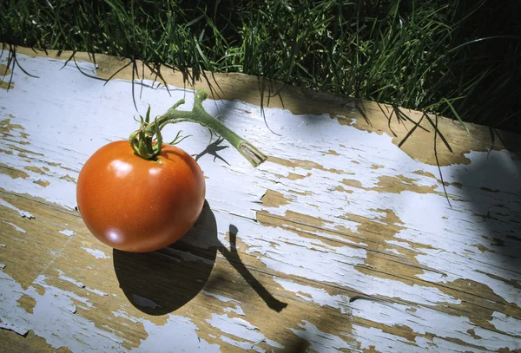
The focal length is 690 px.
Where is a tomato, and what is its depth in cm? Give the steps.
Location: (140, 196)
Opposite edges: (76, 197), (204, 196)
Size in pixels = √((204 - 76)² + (197 - 196)²) = 128 px
Physical size ≈ 6.7 cm
Depth = focal length · physical size / size in pixels = 690 · 6.7 / 128 = 36.1 cm
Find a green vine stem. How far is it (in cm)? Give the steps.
Location: (194, 115)
Opposite edges: (132, 133), (266, 157)
Size in pixels = √((266 - 132)² + (157 - 133)²) = 136 px
Physical size ≈ 7.2 cm
Depth = focal length · physical size / size in pixels = 690 · 7.2 / 136 = 36.5 cm
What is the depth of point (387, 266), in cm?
41.0
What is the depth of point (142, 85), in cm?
45.8
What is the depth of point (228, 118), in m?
0.447
